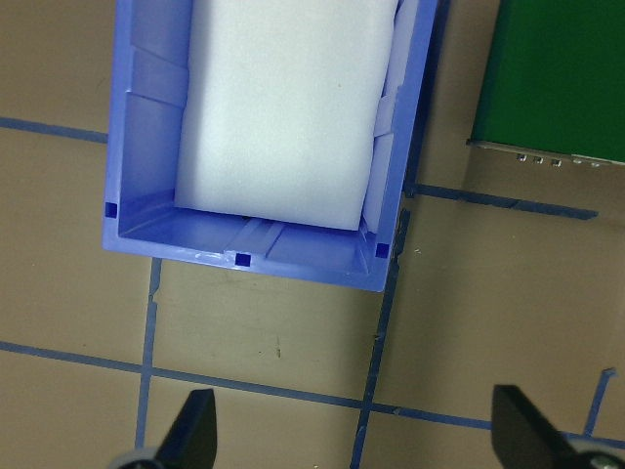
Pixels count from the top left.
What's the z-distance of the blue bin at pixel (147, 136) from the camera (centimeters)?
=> 34.1 cm.
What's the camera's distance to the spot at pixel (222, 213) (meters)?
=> 0.429 m.
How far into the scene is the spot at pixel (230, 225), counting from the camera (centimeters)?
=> 39.6 cm.
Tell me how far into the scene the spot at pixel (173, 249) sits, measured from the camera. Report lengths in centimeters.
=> 32.3 cm.
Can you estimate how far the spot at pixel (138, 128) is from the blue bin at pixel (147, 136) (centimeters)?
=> 1.8 cm.
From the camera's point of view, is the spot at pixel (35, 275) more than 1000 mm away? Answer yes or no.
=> No.
